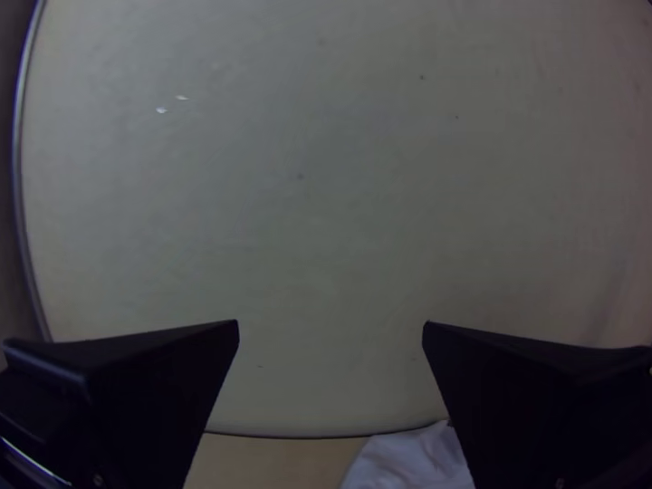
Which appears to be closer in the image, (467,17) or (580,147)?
(467,17)

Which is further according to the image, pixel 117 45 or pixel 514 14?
pixel 514 14

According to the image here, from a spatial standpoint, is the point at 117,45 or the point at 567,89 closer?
the point at 117,45

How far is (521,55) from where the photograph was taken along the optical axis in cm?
31.7

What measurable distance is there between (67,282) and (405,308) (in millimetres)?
488

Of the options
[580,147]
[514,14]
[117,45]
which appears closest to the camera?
[117,45]

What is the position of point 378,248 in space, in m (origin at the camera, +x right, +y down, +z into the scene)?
(0.062, 0.005, 0.372)

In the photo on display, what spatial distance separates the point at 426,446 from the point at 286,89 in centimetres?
54.2

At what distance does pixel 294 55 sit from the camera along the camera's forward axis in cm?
30.0

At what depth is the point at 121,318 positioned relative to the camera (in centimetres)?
36.6

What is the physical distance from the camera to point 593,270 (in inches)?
16.29

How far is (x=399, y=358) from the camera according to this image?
1.361 ft

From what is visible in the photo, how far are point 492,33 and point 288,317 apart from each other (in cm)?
47.3

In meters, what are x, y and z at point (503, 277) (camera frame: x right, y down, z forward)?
(0.253, 0.047, 0.397)

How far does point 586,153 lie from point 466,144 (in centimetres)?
25.1

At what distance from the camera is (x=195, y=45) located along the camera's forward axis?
280 mm

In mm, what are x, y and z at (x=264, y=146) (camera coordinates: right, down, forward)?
(-67, -108, 328)

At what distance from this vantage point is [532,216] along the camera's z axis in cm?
37.9

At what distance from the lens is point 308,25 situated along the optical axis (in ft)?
0.948

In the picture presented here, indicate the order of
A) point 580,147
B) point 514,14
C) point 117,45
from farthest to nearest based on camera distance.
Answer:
1. point 580,147
2. point 514,14
3. point 117,45

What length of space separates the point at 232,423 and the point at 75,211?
394mm

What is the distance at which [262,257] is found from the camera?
362 mm

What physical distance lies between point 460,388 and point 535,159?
41.6 cm
